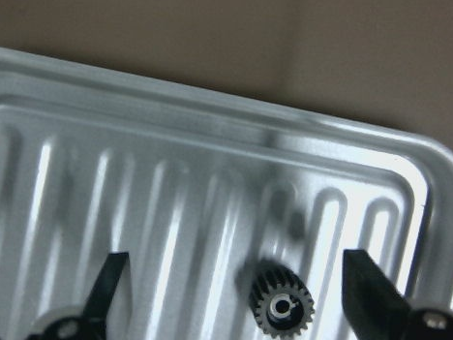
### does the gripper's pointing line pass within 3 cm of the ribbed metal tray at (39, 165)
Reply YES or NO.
NO

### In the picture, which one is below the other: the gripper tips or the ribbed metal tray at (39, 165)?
The gripper tips

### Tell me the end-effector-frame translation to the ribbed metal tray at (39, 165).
71 mm left; 37 mm up; 5 mm forward

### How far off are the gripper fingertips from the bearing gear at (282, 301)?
Approx. 20 mm

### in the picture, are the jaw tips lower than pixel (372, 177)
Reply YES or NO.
YES

